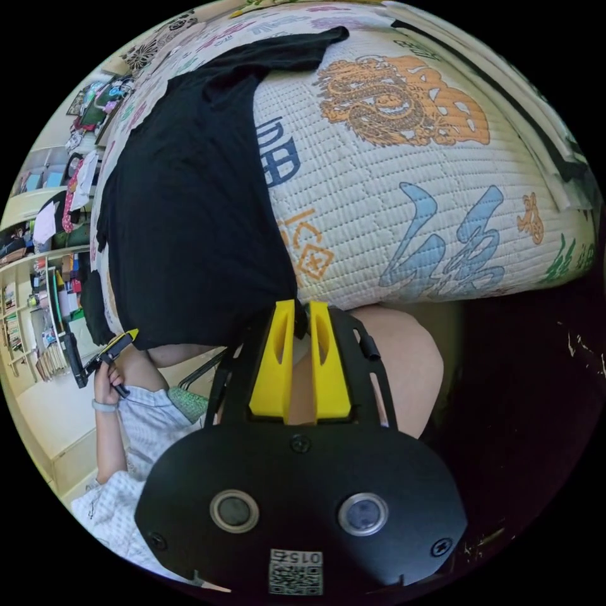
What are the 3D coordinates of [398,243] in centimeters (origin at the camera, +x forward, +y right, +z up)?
(11.1, 6.9, 4.5)

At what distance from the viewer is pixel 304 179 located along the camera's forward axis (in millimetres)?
116

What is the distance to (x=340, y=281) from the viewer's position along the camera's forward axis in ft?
0.457

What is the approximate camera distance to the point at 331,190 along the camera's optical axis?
0.112 metres

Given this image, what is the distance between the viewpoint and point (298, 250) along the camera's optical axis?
134 mm

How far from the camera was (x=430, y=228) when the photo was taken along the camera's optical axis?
0.100m

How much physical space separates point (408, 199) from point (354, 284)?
77 millimetres

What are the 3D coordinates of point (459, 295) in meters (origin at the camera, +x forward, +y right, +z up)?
(0.137, 0.160, 0.011)

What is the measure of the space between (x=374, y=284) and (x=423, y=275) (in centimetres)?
4.3

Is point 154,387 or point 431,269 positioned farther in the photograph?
point 154,387

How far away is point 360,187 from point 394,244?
0.048 m

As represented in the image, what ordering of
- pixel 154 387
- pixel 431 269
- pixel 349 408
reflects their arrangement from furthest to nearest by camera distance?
pixel 154 387, pixel 431 269, pixel 349 408

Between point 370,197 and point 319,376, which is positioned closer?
point 319,376

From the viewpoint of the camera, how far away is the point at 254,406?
5.9 centimetres

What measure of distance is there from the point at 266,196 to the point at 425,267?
0.453 ft

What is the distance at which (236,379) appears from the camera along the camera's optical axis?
2.66 inches

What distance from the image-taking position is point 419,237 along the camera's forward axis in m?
0.105

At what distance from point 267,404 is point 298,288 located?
10.7cm

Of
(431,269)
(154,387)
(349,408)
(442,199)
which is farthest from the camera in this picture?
(154,387)

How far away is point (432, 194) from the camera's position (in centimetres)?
9.1

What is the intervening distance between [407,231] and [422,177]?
4.5 centimetres

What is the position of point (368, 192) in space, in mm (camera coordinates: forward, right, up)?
(105, 47, 80)

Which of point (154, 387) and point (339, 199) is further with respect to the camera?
point (154, 387)
